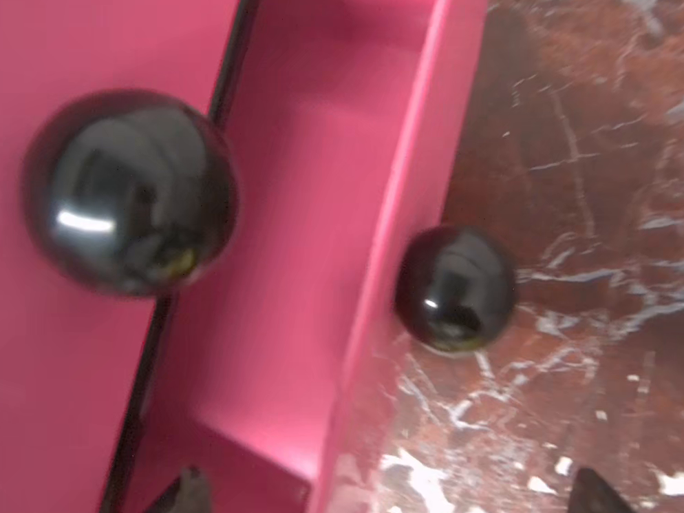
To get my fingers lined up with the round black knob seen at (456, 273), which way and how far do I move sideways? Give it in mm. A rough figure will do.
16 mm right
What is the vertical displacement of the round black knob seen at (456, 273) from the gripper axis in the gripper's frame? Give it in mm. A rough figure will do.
31 mm up
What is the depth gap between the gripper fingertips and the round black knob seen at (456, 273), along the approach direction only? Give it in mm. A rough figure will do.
28 mm
